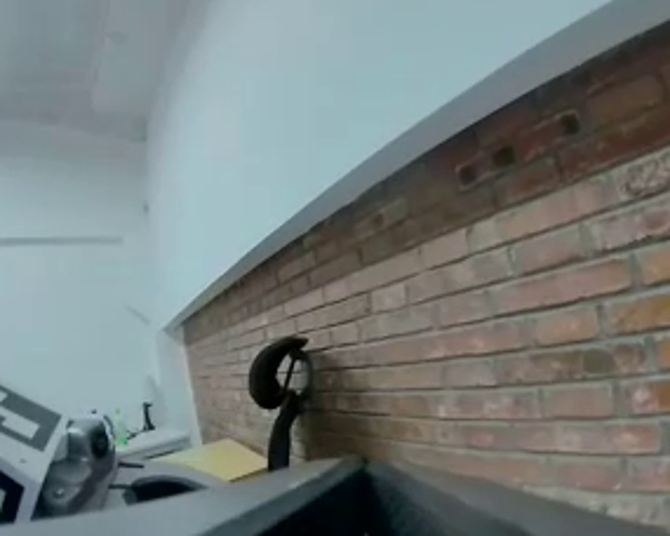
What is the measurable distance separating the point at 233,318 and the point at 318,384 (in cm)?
65.0

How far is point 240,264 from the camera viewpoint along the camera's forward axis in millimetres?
1114

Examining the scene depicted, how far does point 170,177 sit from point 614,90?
1964 millimetres

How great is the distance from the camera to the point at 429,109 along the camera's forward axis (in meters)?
0.481

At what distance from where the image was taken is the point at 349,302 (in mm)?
857

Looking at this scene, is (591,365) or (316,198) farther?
(316,198)

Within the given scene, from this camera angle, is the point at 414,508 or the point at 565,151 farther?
the point at 565,151

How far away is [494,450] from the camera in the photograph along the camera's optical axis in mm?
530

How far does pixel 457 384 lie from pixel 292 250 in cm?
64.6

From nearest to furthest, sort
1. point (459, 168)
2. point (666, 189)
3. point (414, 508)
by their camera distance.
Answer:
point (414, 508), point (666, 189), point (459, 168)

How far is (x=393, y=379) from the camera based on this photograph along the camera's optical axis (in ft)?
2.415

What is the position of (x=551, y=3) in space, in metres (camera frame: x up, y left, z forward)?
(0.321, -0.244, 0.323)

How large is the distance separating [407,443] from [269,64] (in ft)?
3.318

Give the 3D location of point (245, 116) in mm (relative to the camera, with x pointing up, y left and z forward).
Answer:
(450, 271, 1026)

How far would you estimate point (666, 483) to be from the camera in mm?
303

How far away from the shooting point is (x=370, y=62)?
1.911ft

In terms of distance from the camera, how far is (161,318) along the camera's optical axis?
2.139 m

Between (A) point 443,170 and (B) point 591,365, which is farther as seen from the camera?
(A) point 443,170

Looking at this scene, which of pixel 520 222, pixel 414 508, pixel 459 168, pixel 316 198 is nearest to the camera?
pixel 414 508

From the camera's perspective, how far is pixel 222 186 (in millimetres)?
1177

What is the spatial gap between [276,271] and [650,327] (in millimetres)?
1009

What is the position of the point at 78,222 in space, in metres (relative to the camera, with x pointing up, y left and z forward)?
(0.326, 1.757, 2.225)

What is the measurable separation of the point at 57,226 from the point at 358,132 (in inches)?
95.96
